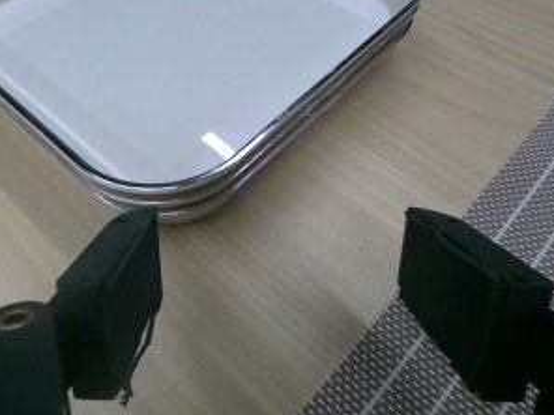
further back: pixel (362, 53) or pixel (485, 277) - Pixel (362, 53)
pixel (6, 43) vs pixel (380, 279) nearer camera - Pixel (380, 279)
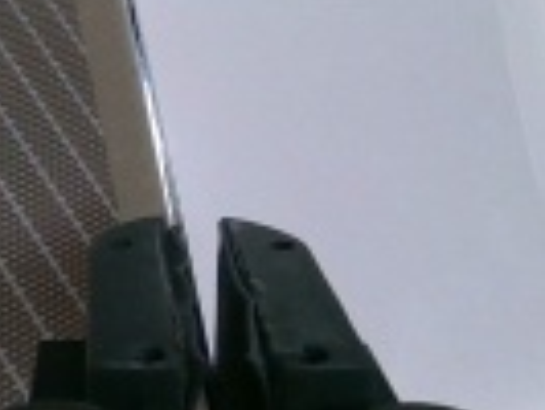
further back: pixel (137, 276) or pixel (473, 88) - Pixel (473, 88)
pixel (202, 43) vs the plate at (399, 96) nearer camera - Pixel (202, 43)
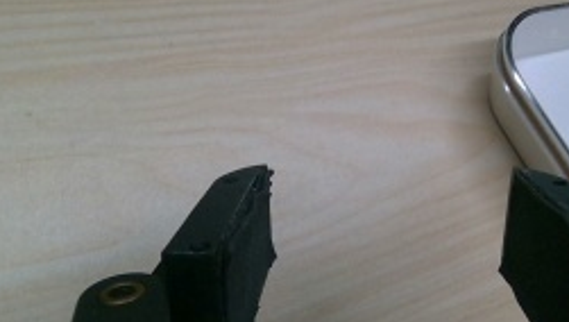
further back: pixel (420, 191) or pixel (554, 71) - Pixel (554, 71)
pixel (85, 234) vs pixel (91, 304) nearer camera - Pixel (91, 304)
